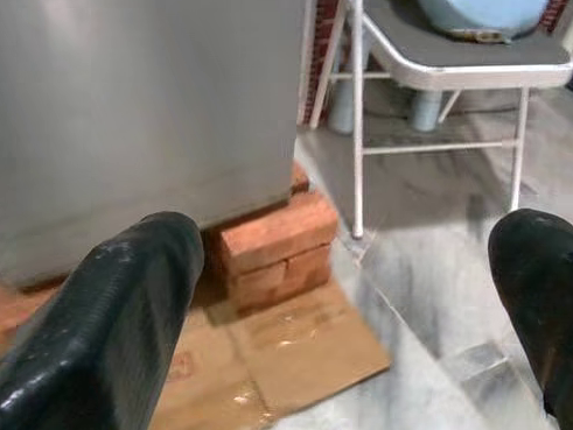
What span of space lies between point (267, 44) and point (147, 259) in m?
0.576

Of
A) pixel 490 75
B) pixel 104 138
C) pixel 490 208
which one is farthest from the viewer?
pixel 490 208

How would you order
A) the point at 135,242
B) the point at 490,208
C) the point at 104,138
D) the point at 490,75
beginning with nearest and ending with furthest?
the point at 135,242 → the point at 104,138 → the point at 490,75 → the point at 490,208

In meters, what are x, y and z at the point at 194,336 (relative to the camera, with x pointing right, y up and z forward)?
(-0.171, -0.227, 0.900)

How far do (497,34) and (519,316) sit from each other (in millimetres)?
934

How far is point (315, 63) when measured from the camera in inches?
47.70

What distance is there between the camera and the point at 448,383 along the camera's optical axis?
85.4 cm

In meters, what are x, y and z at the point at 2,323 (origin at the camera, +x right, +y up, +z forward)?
(-0.395, -0.152, 0.691)

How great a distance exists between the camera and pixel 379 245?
1.069 meters

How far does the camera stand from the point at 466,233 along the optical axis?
3.634ft

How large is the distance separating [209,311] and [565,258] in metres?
0.901

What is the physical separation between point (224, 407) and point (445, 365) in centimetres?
41.0

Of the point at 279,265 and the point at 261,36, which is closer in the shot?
the point at 261,36

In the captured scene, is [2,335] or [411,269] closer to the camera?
[2,335]

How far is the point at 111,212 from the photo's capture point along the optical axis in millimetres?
668

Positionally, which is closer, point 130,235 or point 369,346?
point 130,235

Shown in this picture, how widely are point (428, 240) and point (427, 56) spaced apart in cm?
43.1

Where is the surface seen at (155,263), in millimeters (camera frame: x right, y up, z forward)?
(-21, -8, 78)

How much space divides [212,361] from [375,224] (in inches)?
19.05

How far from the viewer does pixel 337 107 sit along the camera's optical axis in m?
1.299

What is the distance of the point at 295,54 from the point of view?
0.641m

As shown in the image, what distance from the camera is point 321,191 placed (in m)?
1.180

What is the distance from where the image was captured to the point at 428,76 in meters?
0.807
